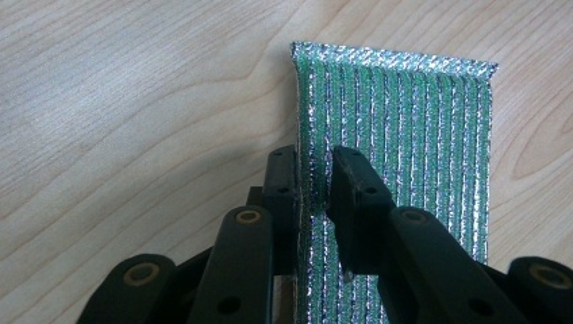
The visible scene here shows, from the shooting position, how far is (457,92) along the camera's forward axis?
0.382ft

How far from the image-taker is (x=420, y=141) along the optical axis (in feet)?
0.37

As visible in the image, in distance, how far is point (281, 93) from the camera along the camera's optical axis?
0.12m

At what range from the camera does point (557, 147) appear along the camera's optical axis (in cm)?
15.5

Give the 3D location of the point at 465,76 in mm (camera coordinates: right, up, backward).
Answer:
(73, 35, -120)

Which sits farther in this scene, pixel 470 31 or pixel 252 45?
pixel 470 31

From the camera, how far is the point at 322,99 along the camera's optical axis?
0.10 meters

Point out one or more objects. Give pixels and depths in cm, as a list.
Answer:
- table (123, 101): 11.2 cm

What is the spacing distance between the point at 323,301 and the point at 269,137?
2.62 inches

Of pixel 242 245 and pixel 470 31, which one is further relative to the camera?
pixel 470 31

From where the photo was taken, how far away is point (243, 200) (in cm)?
12.3

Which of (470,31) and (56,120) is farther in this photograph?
(470,31)

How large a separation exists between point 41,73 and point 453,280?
0.467 ft

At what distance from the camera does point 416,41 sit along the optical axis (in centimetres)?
13.7

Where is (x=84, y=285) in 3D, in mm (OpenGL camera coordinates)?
(-77, -47, -111)

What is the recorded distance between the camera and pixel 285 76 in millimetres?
125

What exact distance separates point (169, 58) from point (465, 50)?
0.451 feet
